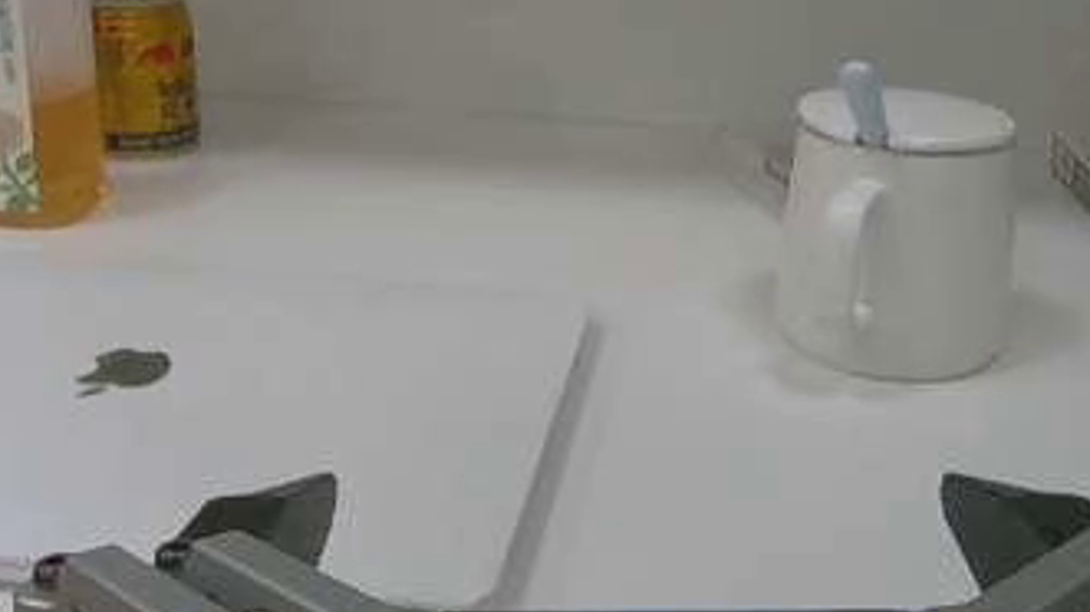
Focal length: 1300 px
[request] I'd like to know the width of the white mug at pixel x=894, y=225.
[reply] 8.5 cm.
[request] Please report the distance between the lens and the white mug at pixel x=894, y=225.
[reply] 47.4 cm.
